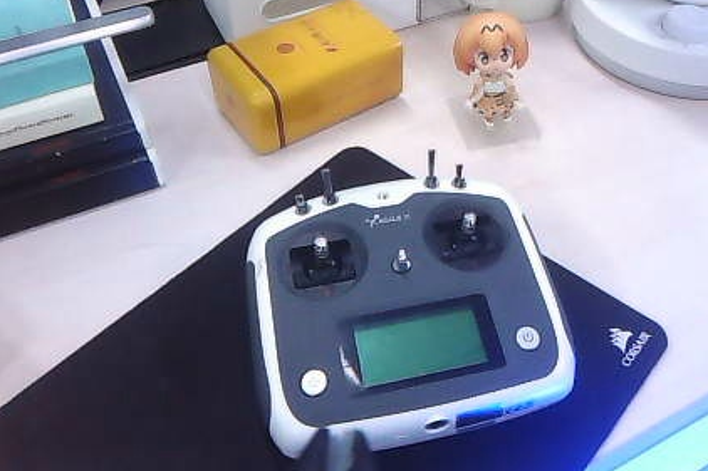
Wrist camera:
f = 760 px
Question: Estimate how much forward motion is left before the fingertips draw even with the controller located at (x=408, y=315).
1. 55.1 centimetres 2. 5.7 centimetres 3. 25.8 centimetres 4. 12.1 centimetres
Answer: 3. 25.8 centimetres

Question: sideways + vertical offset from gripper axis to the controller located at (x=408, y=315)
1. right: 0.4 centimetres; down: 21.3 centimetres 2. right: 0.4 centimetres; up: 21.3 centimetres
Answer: 1. right: 0.4 centimetres; down: 21.3 centimetres

